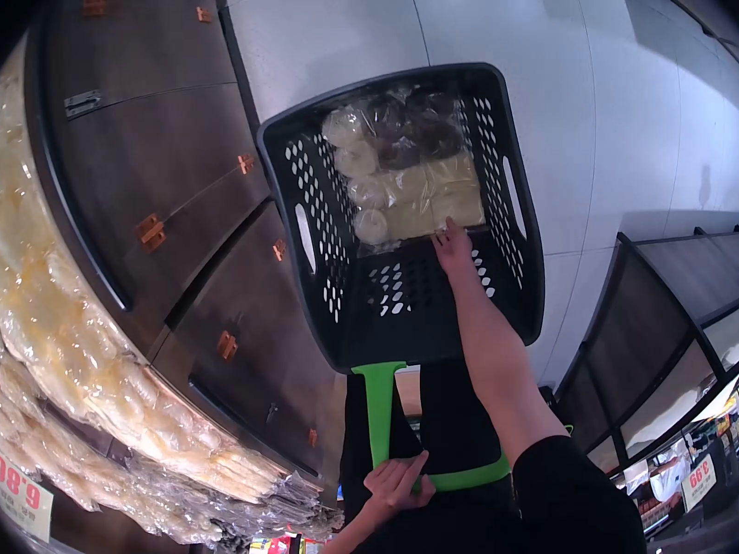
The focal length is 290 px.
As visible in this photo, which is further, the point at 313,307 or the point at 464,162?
the point at 464,162

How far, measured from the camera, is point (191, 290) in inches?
18.13

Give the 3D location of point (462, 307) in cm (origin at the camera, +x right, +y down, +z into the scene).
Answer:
(15.3, 4.9, 44.8)

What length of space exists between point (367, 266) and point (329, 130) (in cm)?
33.7

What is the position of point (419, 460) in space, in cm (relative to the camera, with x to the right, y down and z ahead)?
(7.0, 26.3, 34.0)

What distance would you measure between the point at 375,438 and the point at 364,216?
1.677 ft

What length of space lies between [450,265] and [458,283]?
2.03 inches

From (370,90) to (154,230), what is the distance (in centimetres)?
51.9

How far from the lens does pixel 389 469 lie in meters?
0.34

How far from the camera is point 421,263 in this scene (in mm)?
633

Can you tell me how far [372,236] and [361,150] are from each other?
21.8 centimetres

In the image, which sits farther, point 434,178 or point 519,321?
point 434,178

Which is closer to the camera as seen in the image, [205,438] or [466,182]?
[205,438]

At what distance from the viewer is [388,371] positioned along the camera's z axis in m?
0.47

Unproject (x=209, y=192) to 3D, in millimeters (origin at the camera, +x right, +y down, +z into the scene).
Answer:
(-359, -192, 542)

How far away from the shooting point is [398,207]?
0.66 m

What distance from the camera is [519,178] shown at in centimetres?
35.6

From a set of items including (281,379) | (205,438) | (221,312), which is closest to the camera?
(205,438)

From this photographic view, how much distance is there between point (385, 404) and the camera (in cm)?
44.0

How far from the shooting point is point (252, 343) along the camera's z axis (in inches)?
25.51

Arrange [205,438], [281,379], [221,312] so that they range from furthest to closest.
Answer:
1. [281,379]
2. [221,312]
3. [205,438]

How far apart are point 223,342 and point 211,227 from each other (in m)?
0.25

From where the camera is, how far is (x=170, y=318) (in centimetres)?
39.0
